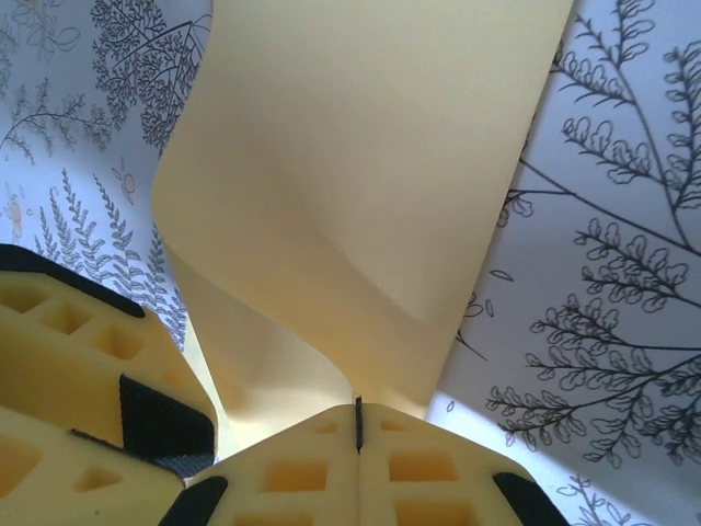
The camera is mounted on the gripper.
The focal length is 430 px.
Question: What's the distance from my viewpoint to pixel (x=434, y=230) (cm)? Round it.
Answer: About 9cm

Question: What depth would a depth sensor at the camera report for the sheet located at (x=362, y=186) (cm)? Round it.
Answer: About 9cm

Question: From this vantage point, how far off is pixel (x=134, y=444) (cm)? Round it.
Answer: About 9cm

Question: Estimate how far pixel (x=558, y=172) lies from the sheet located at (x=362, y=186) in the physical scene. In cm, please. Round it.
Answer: About 4cm

